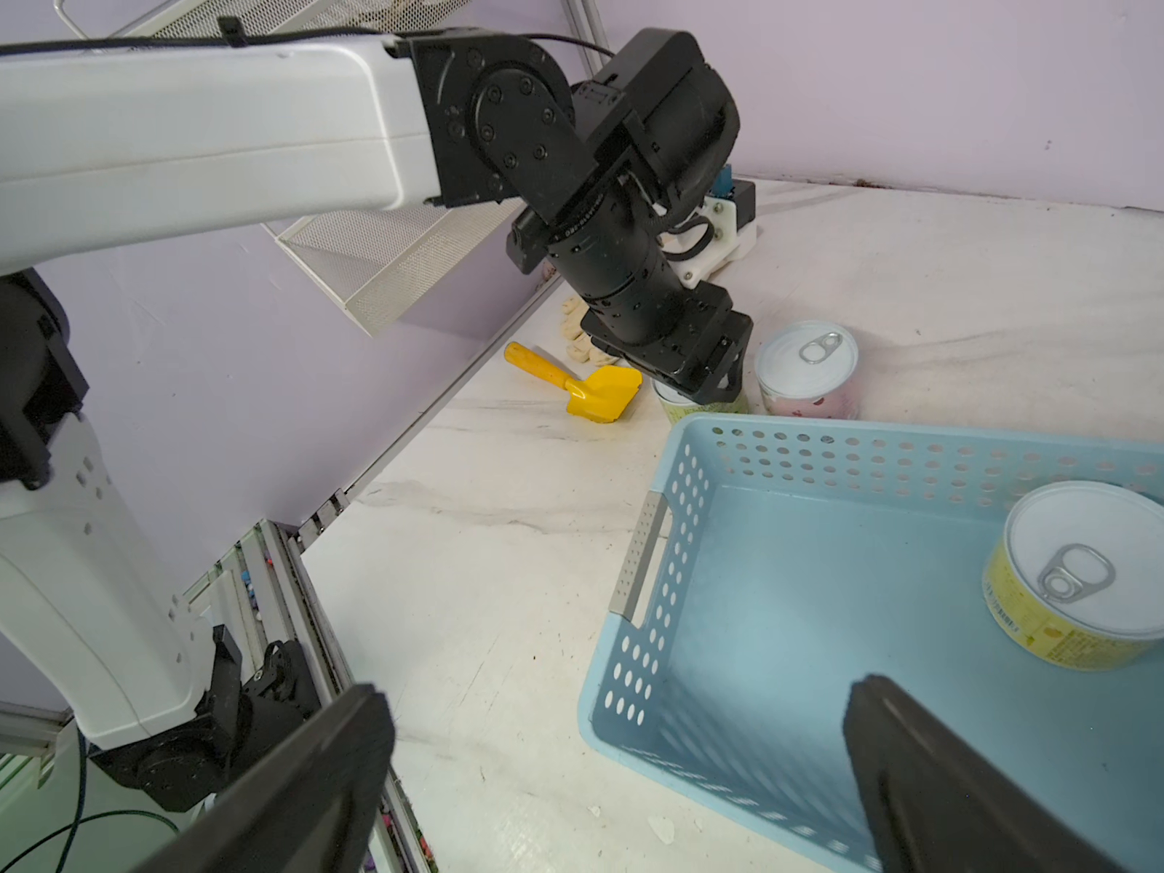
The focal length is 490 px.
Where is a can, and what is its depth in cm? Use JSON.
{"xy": [1098, 571], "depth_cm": 23.8}
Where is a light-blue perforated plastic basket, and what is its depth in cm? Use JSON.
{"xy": [822, 553], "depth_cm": 34.9}
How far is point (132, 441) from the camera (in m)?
0.52
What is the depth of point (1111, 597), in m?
0.23
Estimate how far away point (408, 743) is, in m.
0.39
